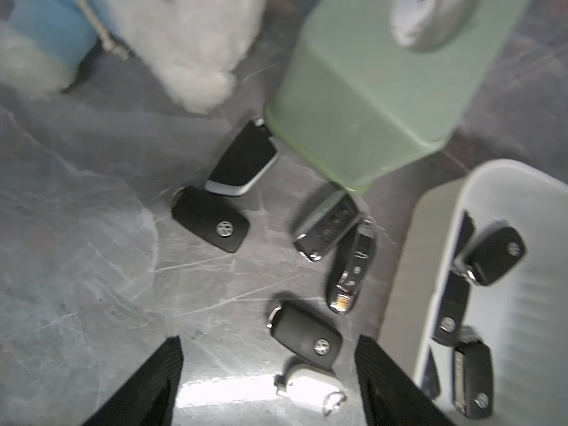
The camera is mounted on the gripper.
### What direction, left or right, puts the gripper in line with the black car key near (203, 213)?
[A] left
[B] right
[A]

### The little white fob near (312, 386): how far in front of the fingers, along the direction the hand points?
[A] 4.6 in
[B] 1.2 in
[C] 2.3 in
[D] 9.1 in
[C]

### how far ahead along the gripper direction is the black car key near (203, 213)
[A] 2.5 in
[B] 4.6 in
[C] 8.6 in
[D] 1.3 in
[B]

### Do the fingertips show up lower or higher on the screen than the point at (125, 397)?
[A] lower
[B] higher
[B]

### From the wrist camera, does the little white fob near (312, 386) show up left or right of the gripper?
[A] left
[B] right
[B]

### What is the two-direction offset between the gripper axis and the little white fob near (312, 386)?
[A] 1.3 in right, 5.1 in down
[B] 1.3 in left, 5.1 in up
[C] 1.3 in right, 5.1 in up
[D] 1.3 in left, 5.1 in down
[A]

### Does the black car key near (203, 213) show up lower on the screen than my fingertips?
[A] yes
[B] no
[B]

